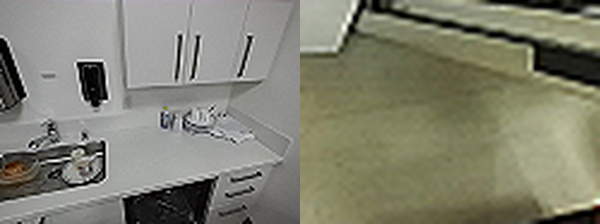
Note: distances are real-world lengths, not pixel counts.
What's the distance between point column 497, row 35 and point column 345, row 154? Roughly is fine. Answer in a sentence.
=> The segment joining point column 497, row 35 and point column 345, row 154 has a length of 55 centimetres.
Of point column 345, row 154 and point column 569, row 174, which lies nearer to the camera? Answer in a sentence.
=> Of point column 569, row 174 and point column 345, row 154, the one nearer the lens is point column 345, row 154.
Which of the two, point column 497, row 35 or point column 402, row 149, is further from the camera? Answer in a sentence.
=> Between point column 497, row 35 and point column 402, row 149, the more distant from the lens is point column 402, row 149.
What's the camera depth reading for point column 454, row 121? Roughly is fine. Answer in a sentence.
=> From the viewpoint of this photo, point column 454, row 121 is 111 centimetres away.
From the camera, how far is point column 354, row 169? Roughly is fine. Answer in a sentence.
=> In camera coordinates, point column 354, row 169 has a depth of 97 centimetres.
